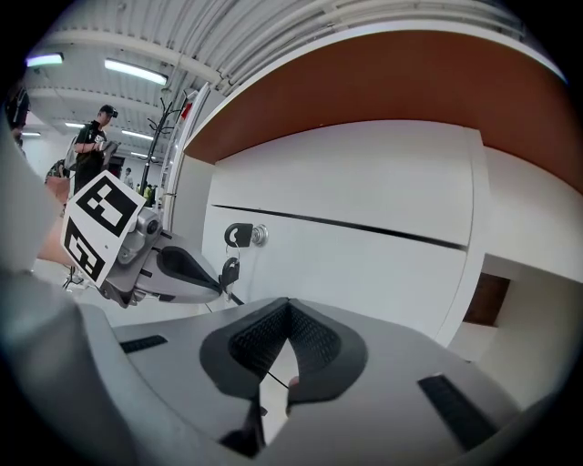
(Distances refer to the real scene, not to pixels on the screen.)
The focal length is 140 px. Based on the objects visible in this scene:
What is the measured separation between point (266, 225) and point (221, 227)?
97 mm

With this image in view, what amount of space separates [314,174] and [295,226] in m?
0.051

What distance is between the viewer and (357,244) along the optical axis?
9.3 cm

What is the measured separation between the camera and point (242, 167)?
0.592ft

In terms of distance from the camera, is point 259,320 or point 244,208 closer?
point 259,320

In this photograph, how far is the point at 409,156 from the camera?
7.0 centimetres

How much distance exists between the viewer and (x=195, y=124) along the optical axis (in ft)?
2.249

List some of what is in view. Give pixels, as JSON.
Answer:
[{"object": "coat stand", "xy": [156, 139]}, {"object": "bystander", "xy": [91, 146]}]

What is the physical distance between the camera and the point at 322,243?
116 millimetres

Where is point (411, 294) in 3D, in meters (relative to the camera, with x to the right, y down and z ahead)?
(0.080, 0.041, 0.068)

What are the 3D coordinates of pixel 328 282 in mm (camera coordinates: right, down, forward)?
(31, 40, 103)

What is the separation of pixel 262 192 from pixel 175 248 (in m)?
0.145

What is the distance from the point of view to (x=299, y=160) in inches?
4.88

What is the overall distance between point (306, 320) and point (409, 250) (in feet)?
0.265

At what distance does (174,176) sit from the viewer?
0.682 m

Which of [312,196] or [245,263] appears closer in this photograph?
[312,196]

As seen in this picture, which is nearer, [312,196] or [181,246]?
[312,196]

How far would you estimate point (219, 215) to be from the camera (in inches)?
8.29
